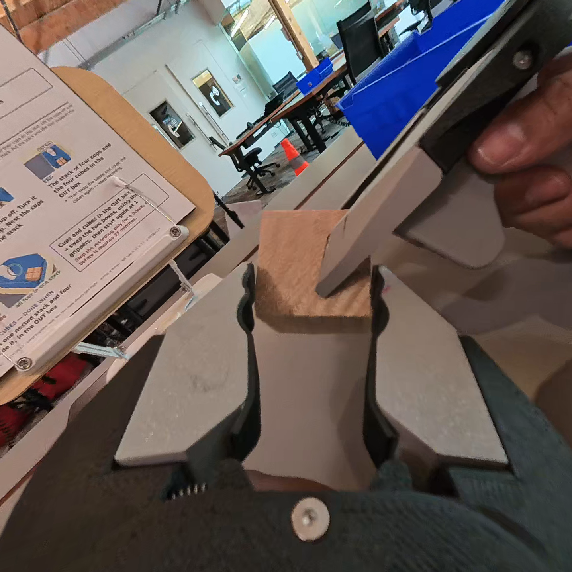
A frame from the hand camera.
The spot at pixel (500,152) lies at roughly 10.8 cm from the camera.
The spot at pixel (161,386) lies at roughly 7.9 cm from the camera.
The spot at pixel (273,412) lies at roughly 23.3 cm from the camera.
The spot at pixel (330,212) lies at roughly 14.2 cm from the camera.
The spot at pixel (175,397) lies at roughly 7.5 cm from the camera.
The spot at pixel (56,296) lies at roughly 35.5 cm from the camera.
